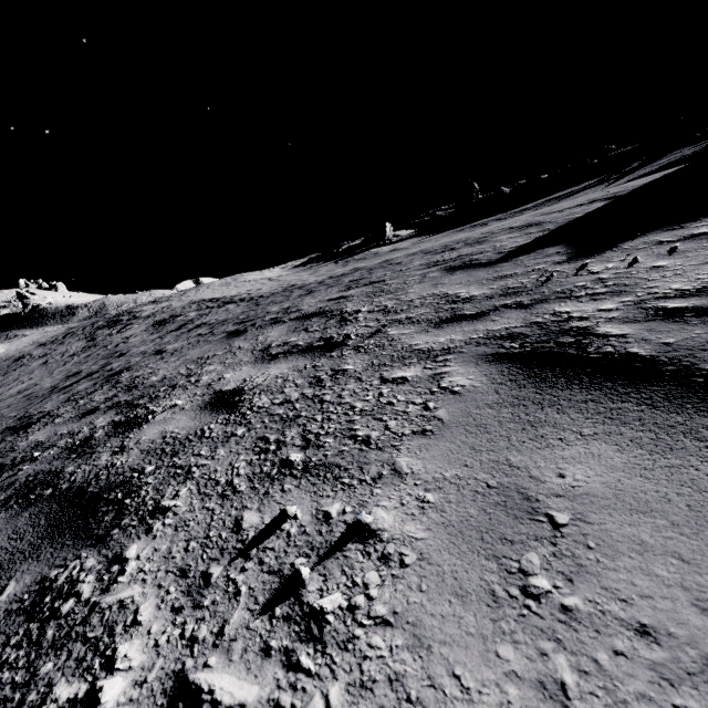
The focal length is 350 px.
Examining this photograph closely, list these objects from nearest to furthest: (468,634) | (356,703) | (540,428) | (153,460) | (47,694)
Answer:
(356,703) → (468,634) → (47,694) → (540,428) → (153,460)

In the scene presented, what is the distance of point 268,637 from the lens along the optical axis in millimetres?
842

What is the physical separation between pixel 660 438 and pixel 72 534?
7.47 feet

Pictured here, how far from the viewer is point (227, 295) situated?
24.3m

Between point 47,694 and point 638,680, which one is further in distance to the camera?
point 47,694

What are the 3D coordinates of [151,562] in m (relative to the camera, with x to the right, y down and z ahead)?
(-0.70, 0.72, 1.22)

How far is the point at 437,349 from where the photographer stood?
2404 millimetres

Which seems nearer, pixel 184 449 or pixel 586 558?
pixel 586 558

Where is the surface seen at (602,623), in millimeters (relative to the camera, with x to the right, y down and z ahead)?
(471, 511, 671)

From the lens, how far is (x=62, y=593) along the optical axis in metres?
1.21

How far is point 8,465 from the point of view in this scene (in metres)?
2.96

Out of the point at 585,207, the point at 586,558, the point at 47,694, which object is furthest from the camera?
the point at 585,207

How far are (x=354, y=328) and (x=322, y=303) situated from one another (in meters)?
2.87

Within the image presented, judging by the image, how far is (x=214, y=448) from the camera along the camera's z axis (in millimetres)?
1966

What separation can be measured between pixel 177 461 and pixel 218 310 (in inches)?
599

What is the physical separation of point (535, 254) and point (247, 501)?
4603 millimetres

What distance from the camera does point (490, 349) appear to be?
212 cm

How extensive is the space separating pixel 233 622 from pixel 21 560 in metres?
1.25

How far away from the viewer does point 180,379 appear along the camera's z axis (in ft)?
13.1

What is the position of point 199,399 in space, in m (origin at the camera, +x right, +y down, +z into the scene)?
(-1.31, 0.39, 3.00)

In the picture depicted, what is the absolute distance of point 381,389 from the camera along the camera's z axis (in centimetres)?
204

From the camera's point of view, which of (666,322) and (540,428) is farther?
(666,322)

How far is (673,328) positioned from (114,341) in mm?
19171
